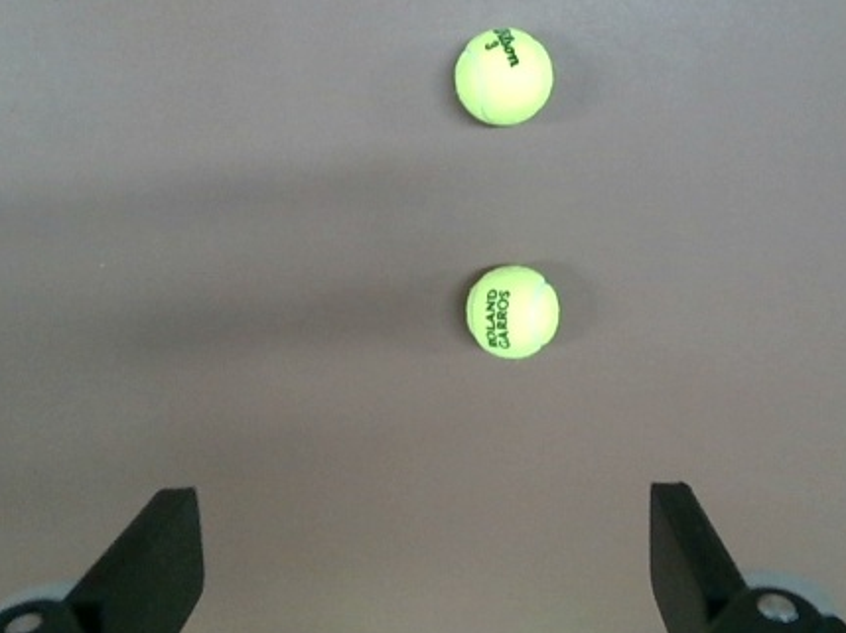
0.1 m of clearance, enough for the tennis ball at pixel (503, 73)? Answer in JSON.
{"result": true}
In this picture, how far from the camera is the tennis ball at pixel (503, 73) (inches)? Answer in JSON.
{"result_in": 20.1}
